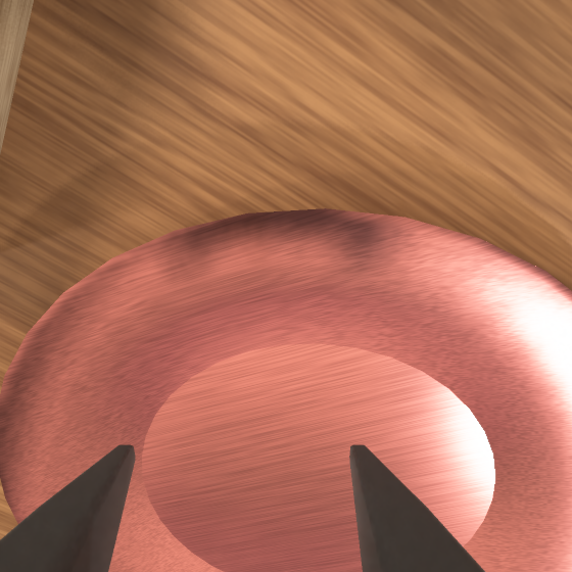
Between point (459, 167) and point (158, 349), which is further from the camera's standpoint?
point (158, 349)

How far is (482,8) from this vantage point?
0.132m

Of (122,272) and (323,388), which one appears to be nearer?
(122,272)

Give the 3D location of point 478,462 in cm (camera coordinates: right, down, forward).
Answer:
(7.9, 7.3, 20.0)

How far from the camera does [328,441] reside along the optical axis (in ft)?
0.660

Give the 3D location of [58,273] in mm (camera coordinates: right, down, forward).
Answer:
(-83, -5, 178)

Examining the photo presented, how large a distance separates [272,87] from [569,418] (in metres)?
0.155

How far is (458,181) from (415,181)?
0.013m

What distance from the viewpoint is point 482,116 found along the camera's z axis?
144 millimetres

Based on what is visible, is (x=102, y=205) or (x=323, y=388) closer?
(x=102, y=205)

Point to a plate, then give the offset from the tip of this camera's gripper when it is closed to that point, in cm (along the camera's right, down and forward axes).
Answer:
(298,380), offset (1.7, -1.0, 5.0)

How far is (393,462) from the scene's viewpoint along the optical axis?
20.4 cm

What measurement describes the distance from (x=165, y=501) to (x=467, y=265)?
17.1 centimetres

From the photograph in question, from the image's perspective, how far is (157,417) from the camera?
201 mm

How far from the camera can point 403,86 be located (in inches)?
5.58

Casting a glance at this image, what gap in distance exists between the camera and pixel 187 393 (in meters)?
0.195

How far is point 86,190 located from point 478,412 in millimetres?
165

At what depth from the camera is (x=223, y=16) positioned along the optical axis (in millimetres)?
137
